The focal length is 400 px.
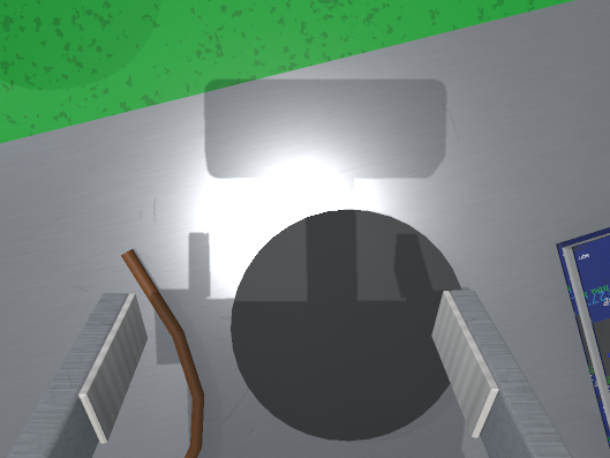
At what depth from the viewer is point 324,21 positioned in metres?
0.160

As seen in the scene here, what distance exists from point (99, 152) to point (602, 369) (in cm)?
22.6

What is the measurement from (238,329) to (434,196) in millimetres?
98

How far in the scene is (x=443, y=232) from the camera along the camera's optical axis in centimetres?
16.8

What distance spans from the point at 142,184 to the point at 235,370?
8.8cm

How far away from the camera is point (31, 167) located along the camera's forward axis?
0.528 feet

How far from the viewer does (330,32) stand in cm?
16.0

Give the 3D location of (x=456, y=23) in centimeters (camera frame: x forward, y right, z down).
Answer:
(16.1, 6.1, -8.3)

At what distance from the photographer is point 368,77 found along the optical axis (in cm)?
16.1

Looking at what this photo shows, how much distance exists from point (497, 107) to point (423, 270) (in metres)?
0.073

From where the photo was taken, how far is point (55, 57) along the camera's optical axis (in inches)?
6.22

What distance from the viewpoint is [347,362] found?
0.168 metres

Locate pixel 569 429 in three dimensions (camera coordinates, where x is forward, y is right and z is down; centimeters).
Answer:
(17.7, 11.6, 8.8)

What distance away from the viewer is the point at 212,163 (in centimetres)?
16.3
